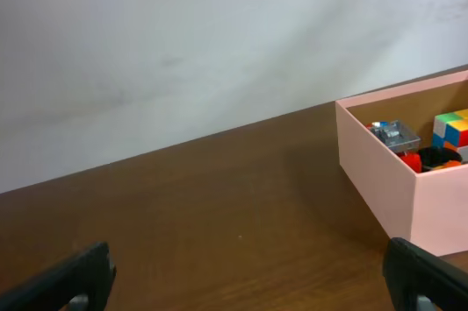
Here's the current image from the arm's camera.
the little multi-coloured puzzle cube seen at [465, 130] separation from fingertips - 371 millimeters.
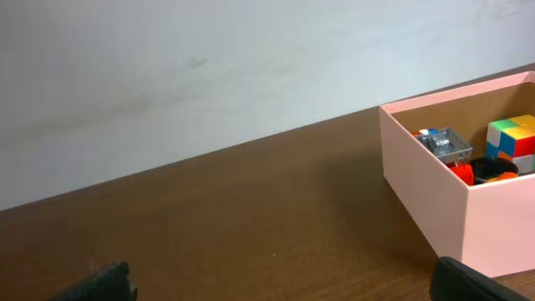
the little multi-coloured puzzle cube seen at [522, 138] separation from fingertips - 372 millimeters.
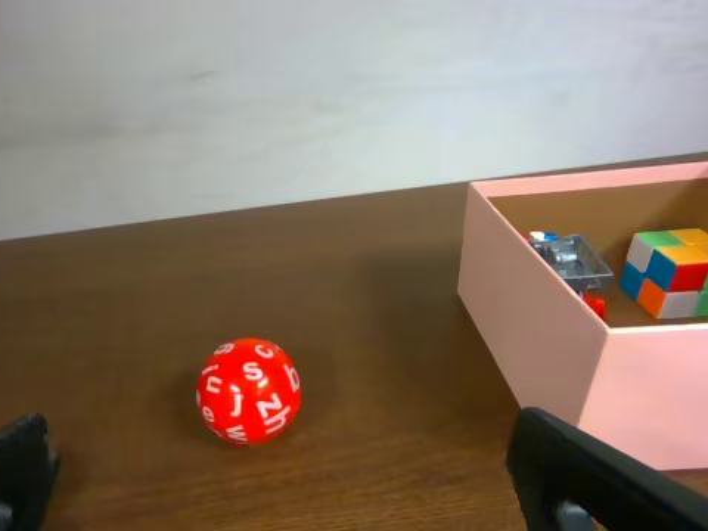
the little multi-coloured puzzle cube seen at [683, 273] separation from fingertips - 379 millimeters.
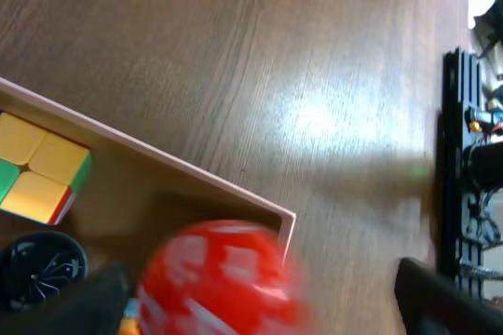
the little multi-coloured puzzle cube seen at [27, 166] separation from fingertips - 161 millimeters.
